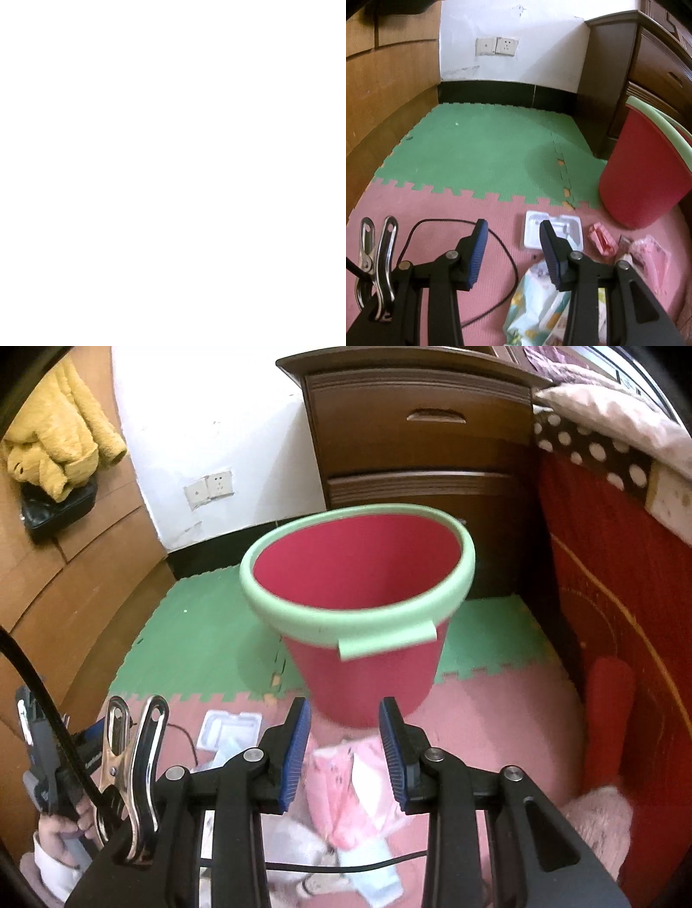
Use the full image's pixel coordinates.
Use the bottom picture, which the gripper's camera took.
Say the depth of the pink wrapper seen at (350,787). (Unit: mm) 240
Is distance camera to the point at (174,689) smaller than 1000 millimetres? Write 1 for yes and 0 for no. 1
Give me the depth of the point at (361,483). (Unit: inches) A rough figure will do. 15
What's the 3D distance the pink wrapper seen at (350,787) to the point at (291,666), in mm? 291
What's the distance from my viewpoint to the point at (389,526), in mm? 350
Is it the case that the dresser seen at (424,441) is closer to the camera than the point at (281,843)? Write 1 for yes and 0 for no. 0
